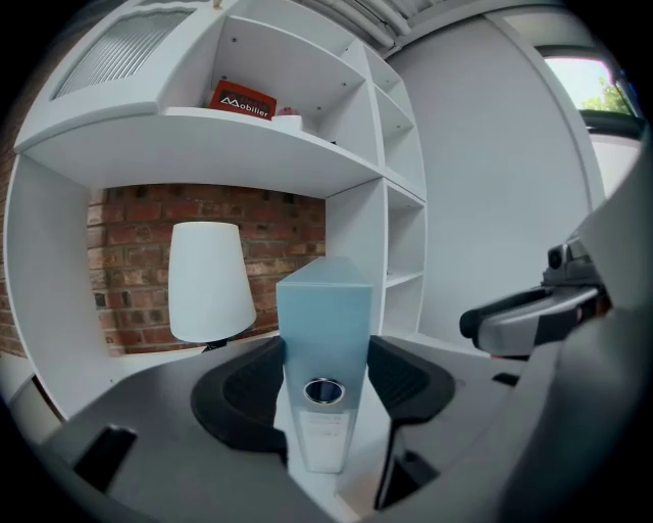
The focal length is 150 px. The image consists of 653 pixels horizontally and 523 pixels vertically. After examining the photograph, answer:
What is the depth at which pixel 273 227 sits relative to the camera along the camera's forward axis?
19.29 inches

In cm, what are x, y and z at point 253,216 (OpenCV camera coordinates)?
(-22.3, -14.1, 44.7)

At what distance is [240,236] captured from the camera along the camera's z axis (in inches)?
16.94

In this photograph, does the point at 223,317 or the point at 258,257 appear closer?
the point at 223,317

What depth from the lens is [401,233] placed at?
1.854 feet

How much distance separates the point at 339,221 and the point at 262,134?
0.315 m

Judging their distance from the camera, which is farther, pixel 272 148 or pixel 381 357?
pixel 272 148

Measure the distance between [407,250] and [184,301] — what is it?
2.123 ft

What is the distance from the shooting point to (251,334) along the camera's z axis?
0.467m

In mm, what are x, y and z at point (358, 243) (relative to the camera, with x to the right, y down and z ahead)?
(88, -46, 398)

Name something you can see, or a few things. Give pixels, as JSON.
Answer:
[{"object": "shelf", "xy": [204, 132]}]

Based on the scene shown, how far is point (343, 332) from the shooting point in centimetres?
8.2

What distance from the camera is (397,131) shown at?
496mm

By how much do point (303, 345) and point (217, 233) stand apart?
207 mm

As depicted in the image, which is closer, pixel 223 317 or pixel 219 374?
pixel 219 374

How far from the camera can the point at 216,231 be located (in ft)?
0.650

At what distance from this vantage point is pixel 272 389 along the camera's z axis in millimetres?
72

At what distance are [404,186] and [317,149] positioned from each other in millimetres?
280
